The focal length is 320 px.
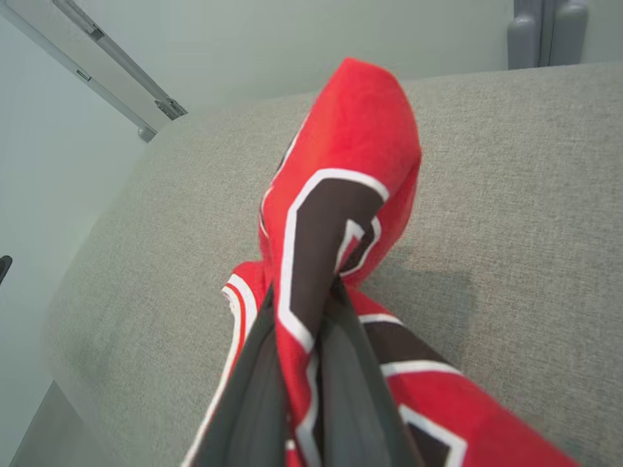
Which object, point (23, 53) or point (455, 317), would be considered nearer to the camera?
point (455, 317)

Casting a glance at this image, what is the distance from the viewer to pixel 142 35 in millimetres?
732

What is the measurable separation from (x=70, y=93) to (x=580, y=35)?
1015mm

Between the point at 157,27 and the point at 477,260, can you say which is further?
the point at 157,27

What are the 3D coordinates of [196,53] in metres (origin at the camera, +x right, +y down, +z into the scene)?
(-0.270, -0.426, 0.733)

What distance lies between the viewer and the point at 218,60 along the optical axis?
28.75 inches

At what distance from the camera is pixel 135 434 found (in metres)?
0.27

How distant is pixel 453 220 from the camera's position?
23.0 cm

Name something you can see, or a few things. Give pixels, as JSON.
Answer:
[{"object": "fabric", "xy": [347, 150]}]

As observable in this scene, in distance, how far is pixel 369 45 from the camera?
58.3 cm

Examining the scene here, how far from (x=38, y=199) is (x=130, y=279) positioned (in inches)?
20.20

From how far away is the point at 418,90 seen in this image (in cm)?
31.6

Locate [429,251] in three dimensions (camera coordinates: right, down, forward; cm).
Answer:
(8.2, 1.2, 22.6)

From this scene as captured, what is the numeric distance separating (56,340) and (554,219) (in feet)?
1.84

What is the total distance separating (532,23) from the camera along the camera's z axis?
462 mm

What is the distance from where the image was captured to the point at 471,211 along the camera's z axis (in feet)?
0.75

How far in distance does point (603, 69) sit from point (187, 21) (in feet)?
2.35
